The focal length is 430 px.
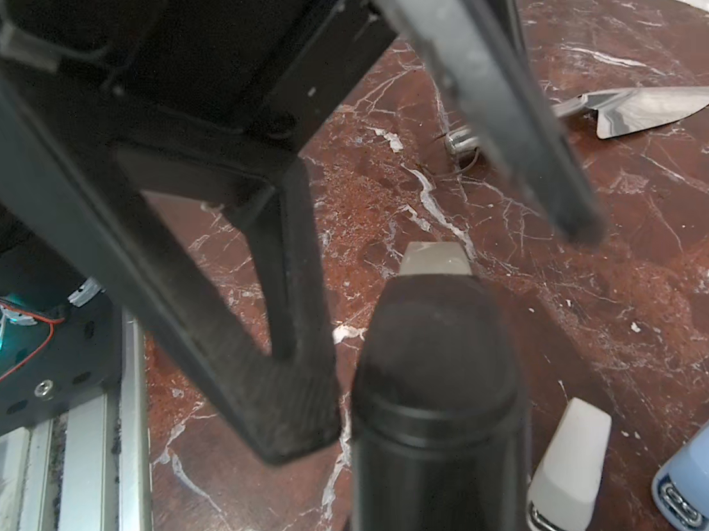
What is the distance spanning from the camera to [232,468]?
0.868ft

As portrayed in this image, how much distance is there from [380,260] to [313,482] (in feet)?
0.475

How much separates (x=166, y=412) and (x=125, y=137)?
244mm

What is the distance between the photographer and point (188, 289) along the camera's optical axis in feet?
0.237

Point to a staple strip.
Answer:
(433, 261)

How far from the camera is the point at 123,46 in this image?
0.278 feet

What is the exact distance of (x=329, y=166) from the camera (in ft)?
1.360

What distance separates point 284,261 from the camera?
94 mm

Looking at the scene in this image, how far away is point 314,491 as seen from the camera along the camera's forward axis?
0.246 metres

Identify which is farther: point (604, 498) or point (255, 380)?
point (604, 498)

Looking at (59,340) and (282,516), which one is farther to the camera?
(59,340)

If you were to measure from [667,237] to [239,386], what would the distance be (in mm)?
332

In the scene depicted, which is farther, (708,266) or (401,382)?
(708,266)

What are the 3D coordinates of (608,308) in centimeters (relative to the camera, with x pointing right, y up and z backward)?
(16.8, -2.7, -26.5)

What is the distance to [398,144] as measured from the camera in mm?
418

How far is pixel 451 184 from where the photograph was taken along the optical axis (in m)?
0.367

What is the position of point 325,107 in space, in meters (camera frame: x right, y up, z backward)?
(-0.007, 0.040, -0.117)

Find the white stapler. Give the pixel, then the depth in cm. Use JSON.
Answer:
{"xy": [569, 472], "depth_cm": 18.8}

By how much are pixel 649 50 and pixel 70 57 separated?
1.878 ft
